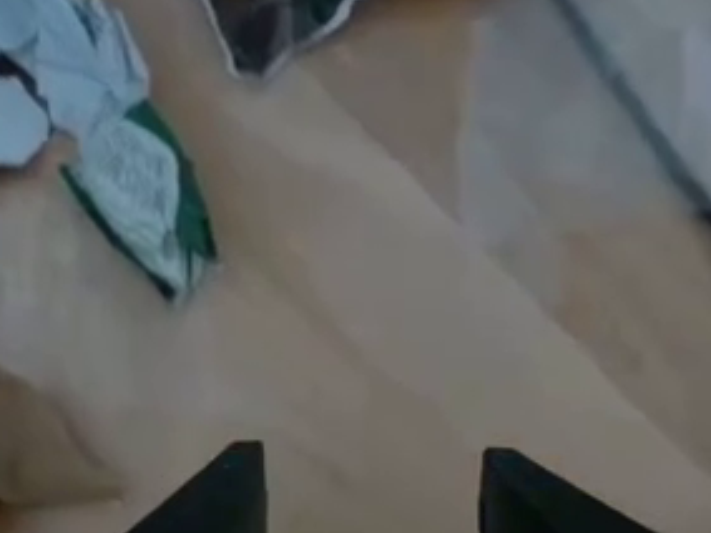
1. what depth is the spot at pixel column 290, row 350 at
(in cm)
The depth is 19.3 cm.
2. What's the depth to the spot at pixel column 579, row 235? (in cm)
20.6 cm.
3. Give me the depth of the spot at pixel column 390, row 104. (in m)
Around 0.213 m.
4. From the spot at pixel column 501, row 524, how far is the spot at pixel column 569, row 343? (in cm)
Roughly 11.3 cm in a straight line.
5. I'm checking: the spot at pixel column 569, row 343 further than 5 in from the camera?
Yep
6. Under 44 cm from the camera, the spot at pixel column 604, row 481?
Yep
